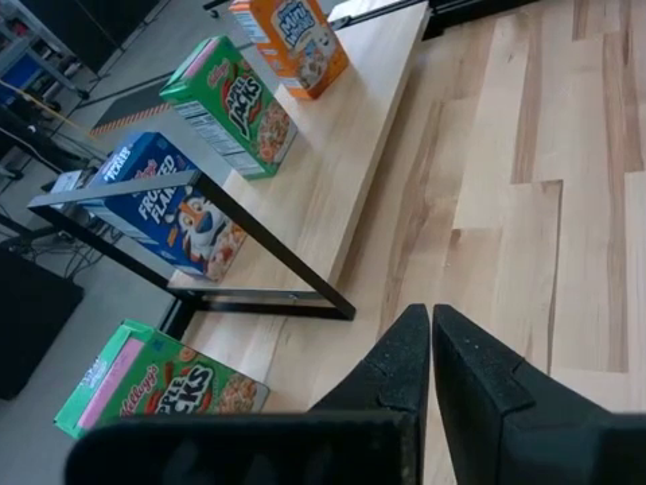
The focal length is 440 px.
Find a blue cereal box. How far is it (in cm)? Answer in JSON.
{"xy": [166, 217], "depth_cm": 34.8}
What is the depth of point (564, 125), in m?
0.38
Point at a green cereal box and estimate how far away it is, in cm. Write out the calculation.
Position in the image: (217, 93)
Endpoints: (187, 60), (283, 156)
Apparent size = sqrt((283 - 187)**2 + (156 - 60)**2) = 136 px
Physical size ~ 12.3 cm
Distance from the camera = focal length * physical size / apparent size = 440 * 12.3 / 136 = 39.8 cm
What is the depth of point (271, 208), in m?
0.43
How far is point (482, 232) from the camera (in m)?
0.35
